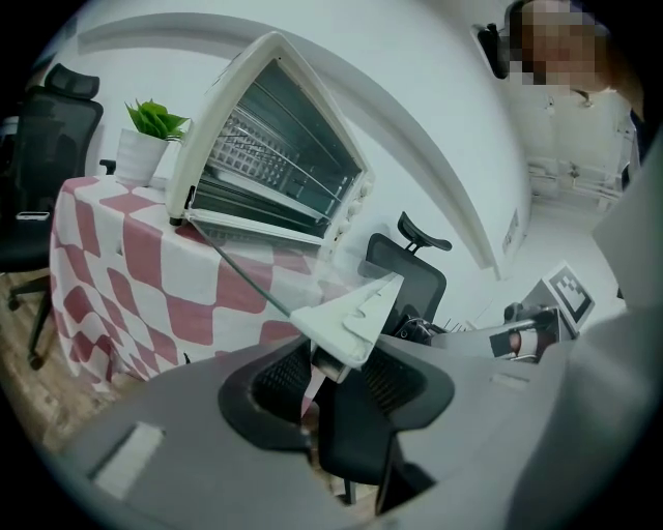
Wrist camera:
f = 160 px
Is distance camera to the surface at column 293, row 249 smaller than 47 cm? yep
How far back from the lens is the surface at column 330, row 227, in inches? 16.2 in or so.
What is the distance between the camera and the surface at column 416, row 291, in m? 0.736 m, roughly.
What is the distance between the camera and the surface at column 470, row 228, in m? That's 1.108 m.
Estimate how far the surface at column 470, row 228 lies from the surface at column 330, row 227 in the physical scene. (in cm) It's about 144.0 cm.
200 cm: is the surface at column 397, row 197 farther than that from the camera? nope
